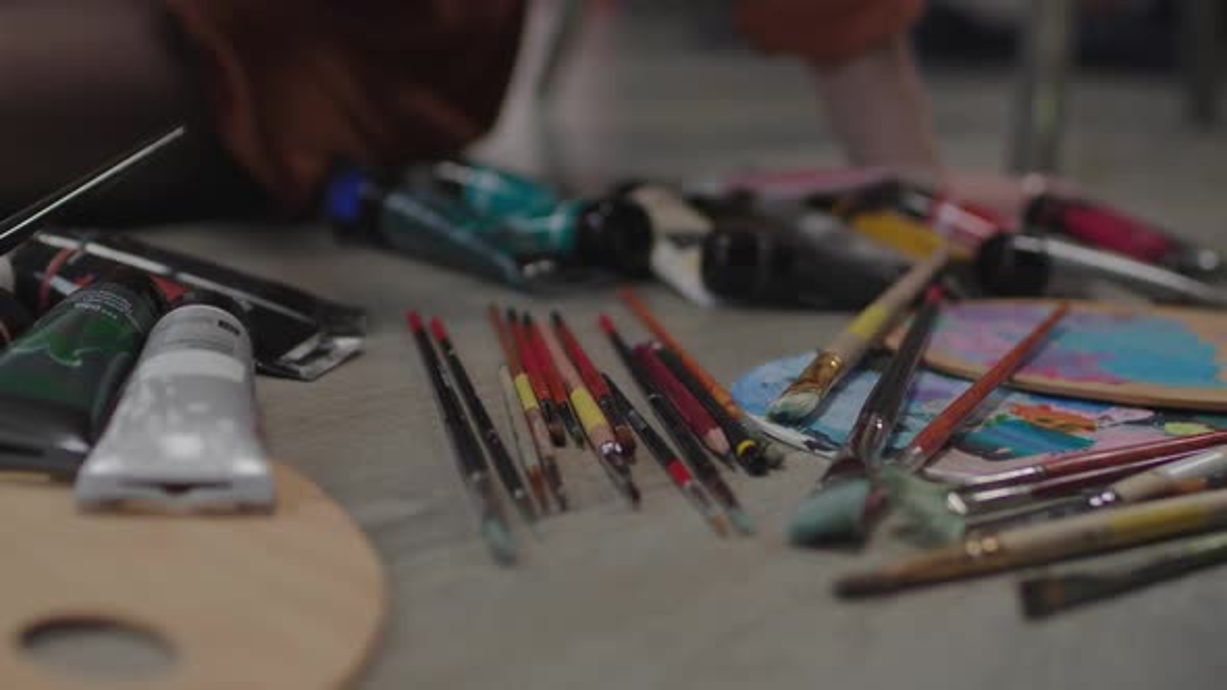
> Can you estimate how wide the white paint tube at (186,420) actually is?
The physical width of the white paint tube at (186,420) comes out to 5.6 cm.
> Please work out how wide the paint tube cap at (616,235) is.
The physical width of the paint tube cap at (616,235) comes out to 4.0 cm.
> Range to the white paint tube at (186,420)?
The range from the camera to the white paint tube at (186,420) is 68.5 cm.
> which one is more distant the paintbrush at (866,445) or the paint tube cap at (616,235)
Measured from the camera, the farther of the paintbrush at (866,445) and the paint tube cap at (616,235) is the paint tube cap.
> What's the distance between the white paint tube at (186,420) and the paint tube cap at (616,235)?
Between the white paint tube at (186,420) and the paint tube cap at (616,235), the distance is 34.2 cm.
